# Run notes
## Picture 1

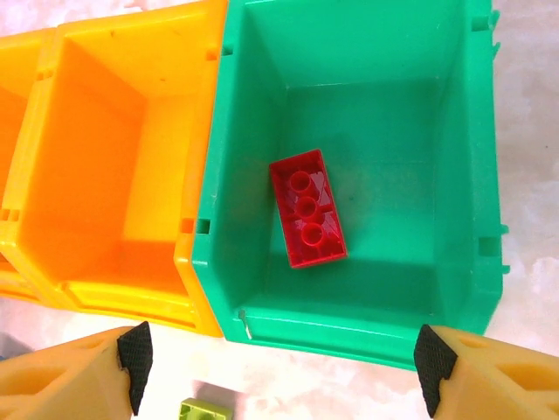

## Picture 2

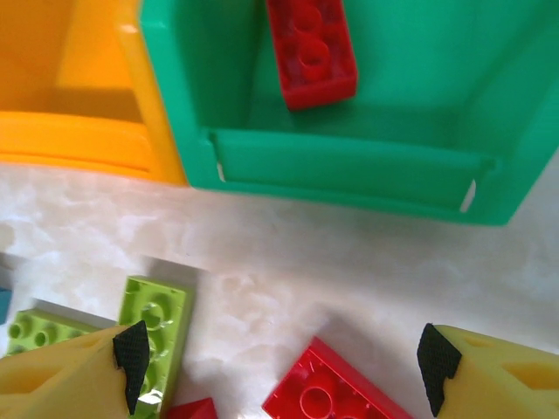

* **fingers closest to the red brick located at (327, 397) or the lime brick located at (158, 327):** red brick
